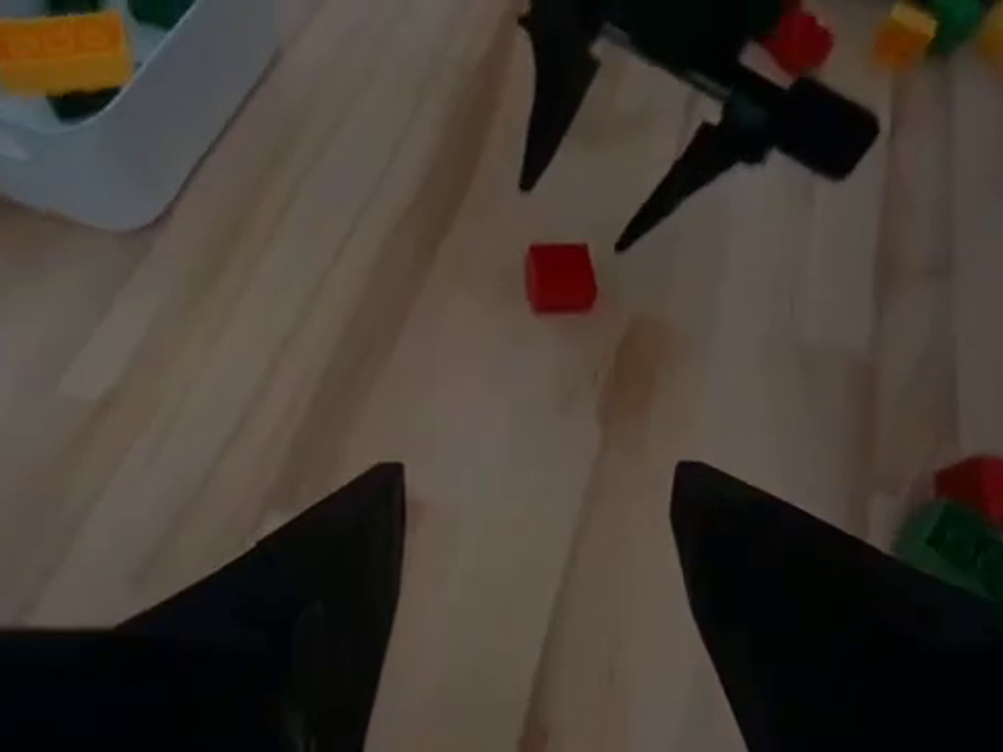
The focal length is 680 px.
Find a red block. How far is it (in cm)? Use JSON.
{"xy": [993, 483], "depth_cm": 31.6}
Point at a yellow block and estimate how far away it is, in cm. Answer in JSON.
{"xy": [59, 53], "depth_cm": 33.6}
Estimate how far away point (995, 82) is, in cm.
49.8
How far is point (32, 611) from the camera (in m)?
0.276
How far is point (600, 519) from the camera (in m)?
0.319
